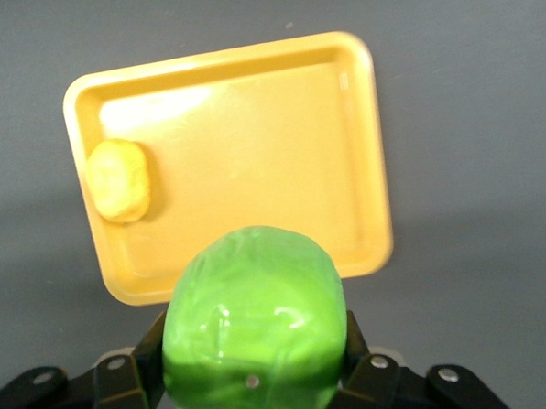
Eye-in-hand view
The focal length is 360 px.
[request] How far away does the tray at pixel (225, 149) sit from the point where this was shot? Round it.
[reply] It's roughly 41 cm from the lens.
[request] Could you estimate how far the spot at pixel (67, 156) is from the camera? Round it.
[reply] The camera is 41 cm from the spot at pixel (67, 156).
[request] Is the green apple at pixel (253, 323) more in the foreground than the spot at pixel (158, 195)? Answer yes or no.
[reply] yes
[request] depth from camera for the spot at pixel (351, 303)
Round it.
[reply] Somewhere near 43 cm.
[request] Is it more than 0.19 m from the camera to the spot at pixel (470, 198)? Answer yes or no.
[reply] yes
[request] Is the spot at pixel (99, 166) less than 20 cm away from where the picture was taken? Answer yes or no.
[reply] no
